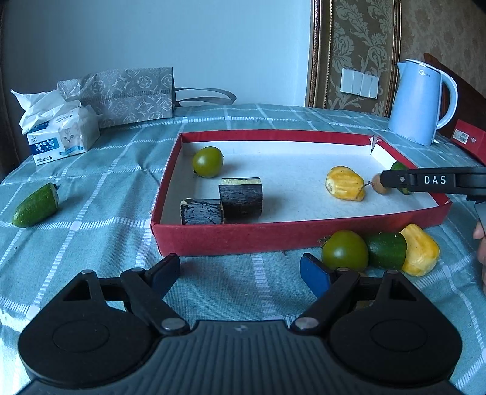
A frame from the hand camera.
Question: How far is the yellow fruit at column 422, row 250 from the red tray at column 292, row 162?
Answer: roughly 19.8 centimetres

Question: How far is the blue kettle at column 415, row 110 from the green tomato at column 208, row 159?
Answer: roughly 58.4 centimetres

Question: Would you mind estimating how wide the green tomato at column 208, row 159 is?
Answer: Probably around 3.4 centimetres.

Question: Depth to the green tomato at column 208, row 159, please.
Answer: About 24.3 centimetres from the camera.

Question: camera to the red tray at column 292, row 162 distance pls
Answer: 29.6 centimetres or so.

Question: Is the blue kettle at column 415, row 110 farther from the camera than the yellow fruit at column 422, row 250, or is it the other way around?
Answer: It's the blue kettle.

